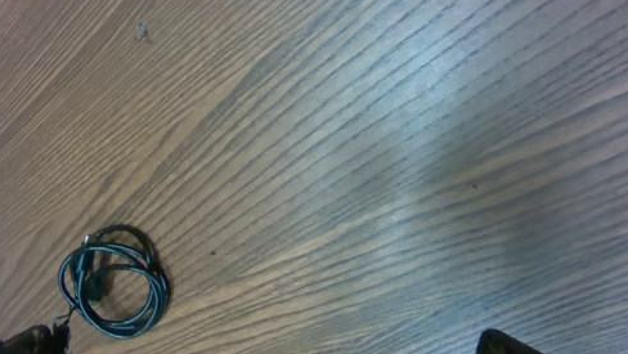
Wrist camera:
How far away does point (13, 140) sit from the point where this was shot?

I'd estimate 350 millimeters.

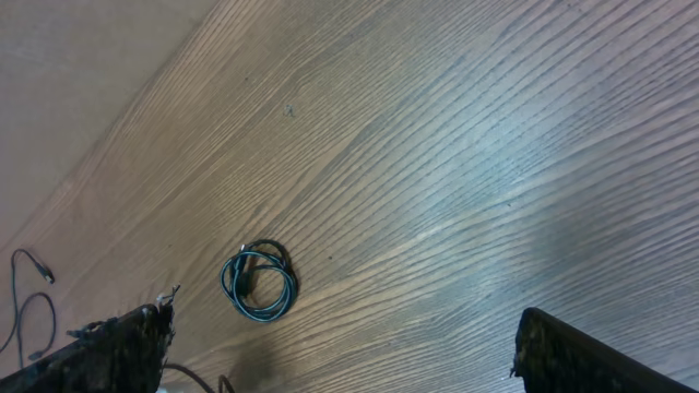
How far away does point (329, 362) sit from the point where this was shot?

I'd estimate 378 millimeters.

